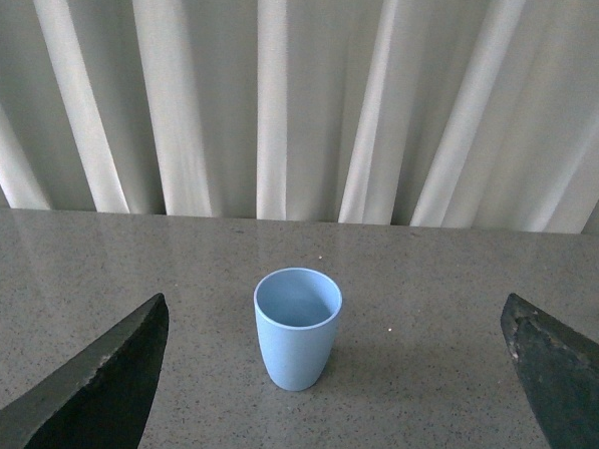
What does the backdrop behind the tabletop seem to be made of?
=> It seems to be made of fabric, hanging in folds like a curtain.
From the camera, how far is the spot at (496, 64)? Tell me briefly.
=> Seen from the camera, the spot at (496, 64) lies at a depth of 488 mm.
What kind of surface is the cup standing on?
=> A speckled grey tabletop
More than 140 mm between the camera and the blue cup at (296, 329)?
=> Yes
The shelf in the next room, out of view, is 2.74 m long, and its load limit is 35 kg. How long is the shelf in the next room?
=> The shelf in the next room is 2.74 m long.
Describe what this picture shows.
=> A light blue cup stands on a speckled grey surface in front of pale curtains, with dark gripper fingers at the left and right edges.
